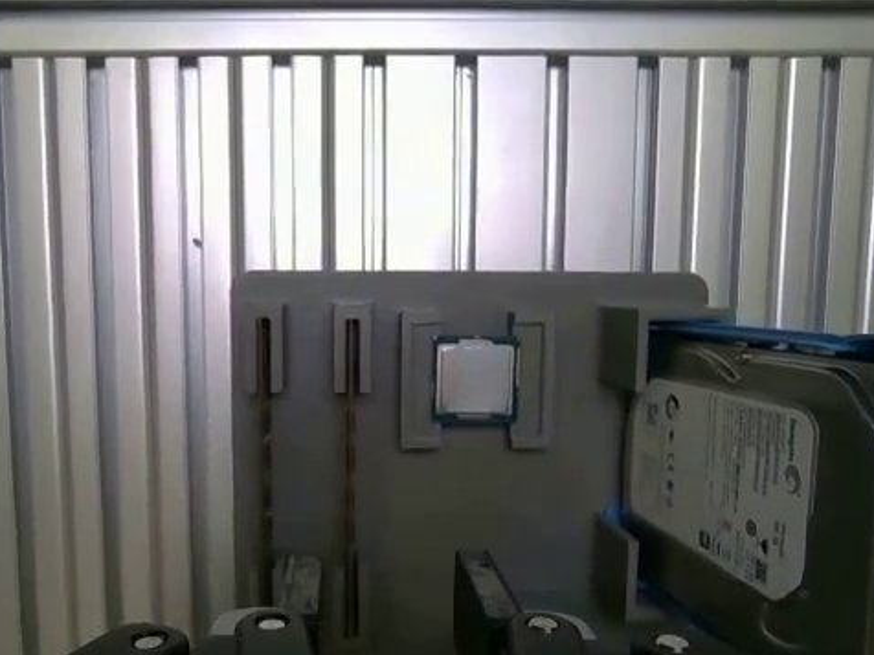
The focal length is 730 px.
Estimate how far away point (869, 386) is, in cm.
18.1
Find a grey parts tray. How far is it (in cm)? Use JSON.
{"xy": [428, 417], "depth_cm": 30.9}
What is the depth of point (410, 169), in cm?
31.5
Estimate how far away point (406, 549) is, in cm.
32.3
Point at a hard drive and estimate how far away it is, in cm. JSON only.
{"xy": [770, 444], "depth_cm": 21.5}
